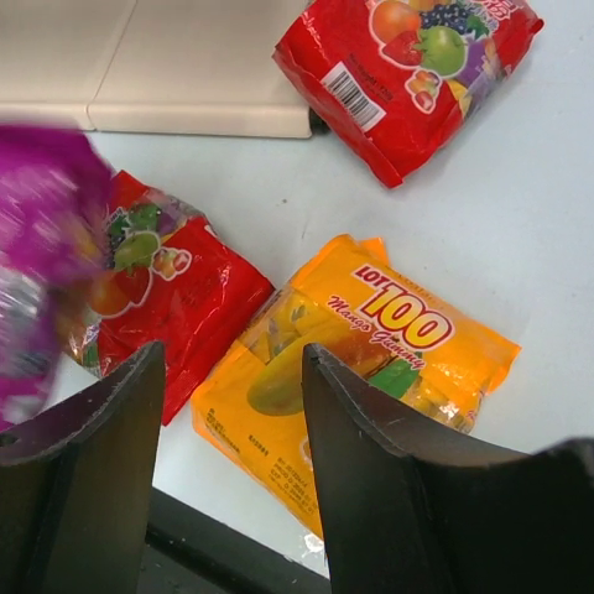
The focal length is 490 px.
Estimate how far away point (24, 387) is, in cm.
21.1
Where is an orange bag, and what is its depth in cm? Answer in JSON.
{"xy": [379, 359], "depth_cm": 27.4}
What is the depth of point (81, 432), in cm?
8.1
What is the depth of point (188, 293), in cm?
34.4
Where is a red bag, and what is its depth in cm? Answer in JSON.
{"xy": [175, 291], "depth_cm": 34.6}
